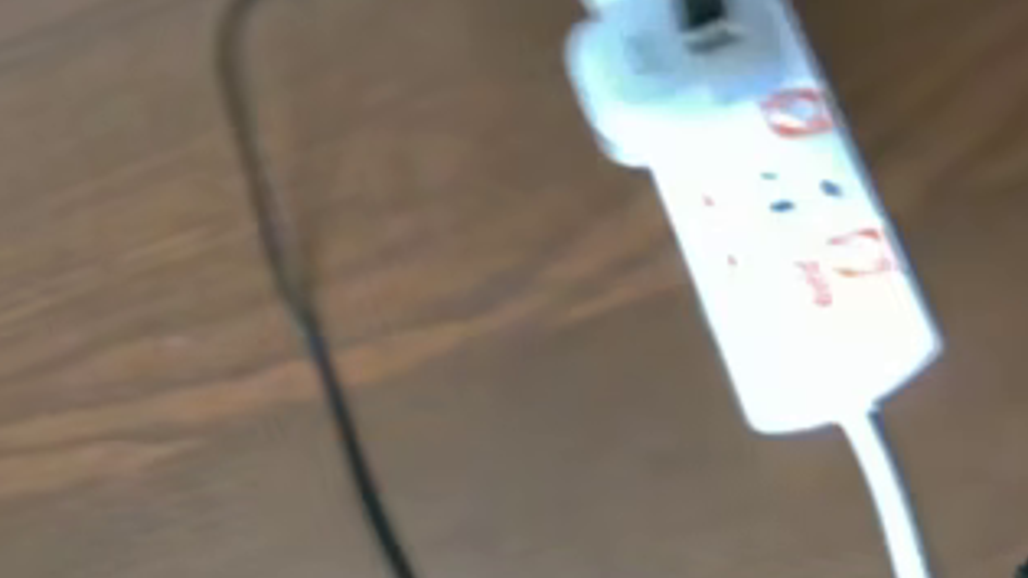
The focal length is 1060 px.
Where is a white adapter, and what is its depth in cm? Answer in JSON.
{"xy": [709, 106], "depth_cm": 34.3}
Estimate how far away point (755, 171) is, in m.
0.363
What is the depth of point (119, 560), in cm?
41.5
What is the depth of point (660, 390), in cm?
37.9
